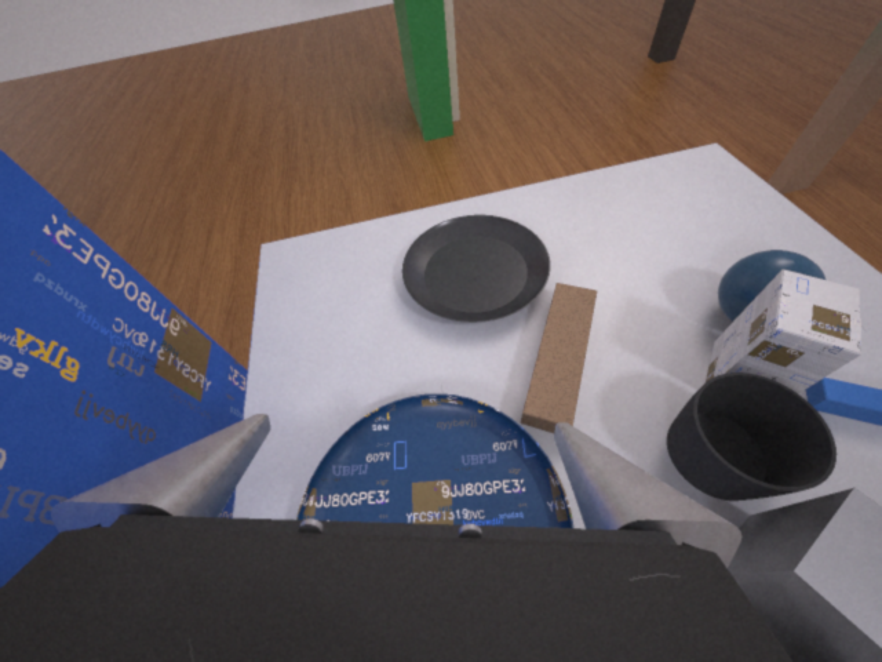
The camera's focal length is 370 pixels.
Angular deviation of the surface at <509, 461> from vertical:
90°
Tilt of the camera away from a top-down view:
35°
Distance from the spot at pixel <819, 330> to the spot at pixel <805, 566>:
13 cm
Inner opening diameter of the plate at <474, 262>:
15 cm
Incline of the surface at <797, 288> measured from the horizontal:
0°
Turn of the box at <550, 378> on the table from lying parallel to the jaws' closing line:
71°
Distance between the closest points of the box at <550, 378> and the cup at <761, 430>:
7 cm
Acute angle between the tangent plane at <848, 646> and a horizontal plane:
90°
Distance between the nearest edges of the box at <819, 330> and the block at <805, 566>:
8 cm
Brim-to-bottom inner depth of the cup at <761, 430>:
5 cm
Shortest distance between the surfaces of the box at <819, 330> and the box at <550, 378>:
9 cm
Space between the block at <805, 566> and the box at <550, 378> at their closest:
11 cm
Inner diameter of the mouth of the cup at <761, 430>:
7 cm
